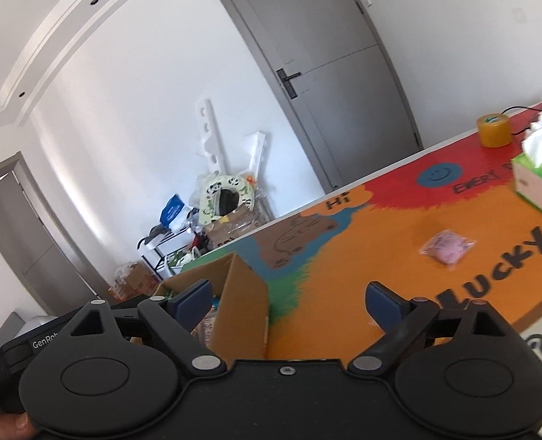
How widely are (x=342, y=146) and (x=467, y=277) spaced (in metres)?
1.770

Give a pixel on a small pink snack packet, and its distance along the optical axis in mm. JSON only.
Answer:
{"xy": [447, 250], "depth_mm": 270}

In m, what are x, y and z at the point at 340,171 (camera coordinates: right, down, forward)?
(0.514, -0.361, 1.978)

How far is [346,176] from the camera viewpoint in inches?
78.44

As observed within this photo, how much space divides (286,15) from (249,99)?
0.667 meters

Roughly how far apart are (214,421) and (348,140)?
2008 mm

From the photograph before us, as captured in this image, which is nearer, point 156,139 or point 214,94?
point 214,94

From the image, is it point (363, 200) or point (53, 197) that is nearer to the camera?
point (363, 200)

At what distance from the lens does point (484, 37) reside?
58.0 centimetres

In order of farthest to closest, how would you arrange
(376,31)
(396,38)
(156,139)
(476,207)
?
(156,139) → (376,31) → (396,38) → (476,207)

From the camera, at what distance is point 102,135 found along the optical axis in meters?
1.911

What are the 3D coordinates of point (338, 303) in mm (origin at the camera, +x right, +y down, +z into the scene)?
(85, 107, 333)

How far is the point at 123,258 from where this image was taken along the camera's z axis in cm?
247.1

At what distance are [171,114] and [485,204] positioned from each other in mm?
1994

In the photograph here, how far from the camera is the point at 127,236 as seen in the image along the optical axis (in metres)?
2.347

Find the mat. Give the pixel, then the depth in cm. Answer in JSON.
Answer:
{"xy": [372, 255], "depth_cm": 37.5}

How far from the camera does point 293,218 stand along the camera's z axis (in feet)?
1.973

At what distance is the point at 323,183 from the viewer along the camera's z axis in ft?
6.633

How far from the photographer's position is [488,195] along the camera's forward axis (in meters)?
0.323
